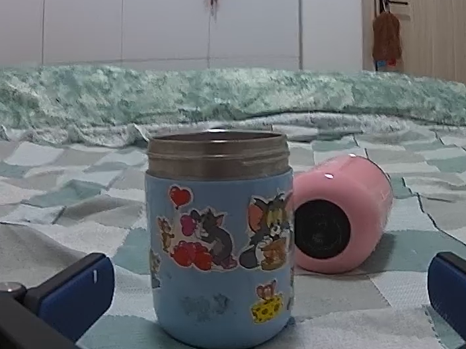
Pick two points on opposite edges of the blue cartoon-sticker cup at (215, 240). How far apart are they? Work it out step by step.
Real size: about 7.7 cm
Endpoints: (149, 242), (292, 239)
Size in pixels = sqrt((292 - 149)^2 + (242 - 239)^2) = 143 px
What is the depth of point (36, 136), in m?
1.01
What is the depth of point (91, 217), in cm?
48.4
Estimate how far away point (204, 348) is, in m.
0.25
